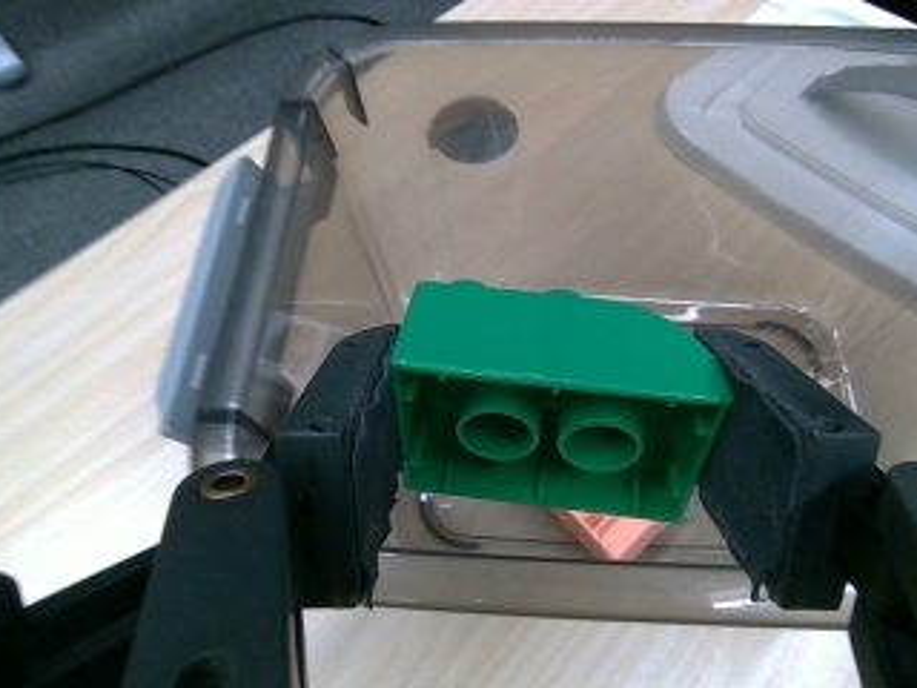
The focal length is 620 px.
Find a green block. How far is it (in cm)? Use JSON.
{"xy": [565, 397], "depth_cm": 9.4}
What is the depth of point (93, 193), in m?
1.153
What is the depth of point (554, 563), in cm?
11.8
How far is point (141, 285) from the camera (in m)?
0.303
